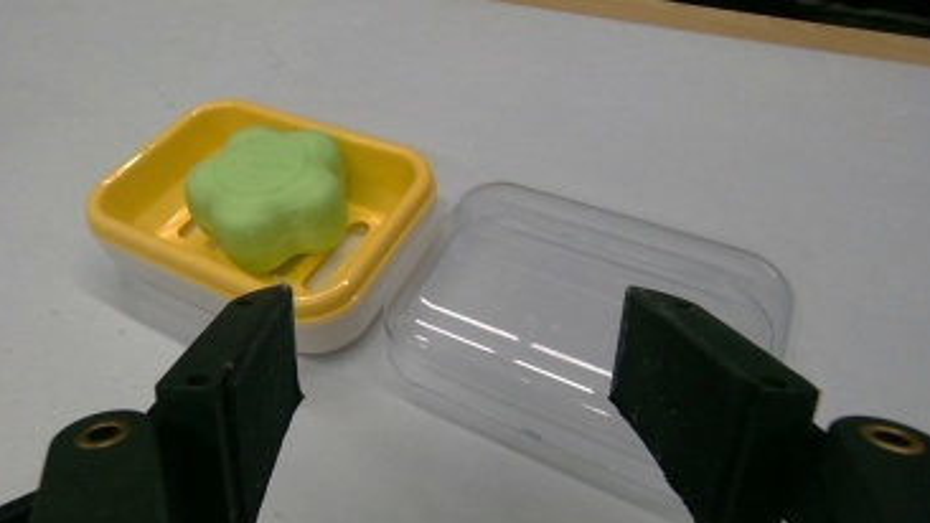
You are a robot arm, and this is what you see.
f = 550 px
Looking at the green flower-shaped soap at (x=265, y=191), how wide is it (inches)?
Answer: 2.4
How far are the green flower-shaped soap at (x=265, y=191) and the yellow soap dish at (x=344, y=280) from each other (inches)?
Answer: 1.9
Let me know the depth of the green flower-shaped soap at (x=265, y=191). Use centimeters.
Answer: 20.4
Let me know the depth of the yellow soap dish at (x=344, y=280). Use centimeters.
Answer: 19.1
